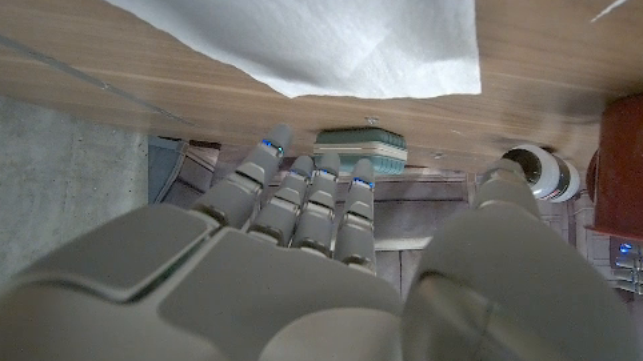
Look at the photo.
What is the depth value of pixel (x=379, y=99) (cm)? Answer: 23.7 centimeters
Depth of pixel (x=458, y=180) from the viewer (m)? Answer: 0.792 meters
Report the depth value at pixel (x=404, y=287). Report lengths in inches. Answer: 29.7 inches
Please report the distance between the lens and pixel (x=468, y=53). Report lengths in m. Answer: 0.139 meters
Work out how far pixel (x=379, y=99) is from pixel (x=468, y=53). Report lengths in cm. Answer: 10.1 centimeters
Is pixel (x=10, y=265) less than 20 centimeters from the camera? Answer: no
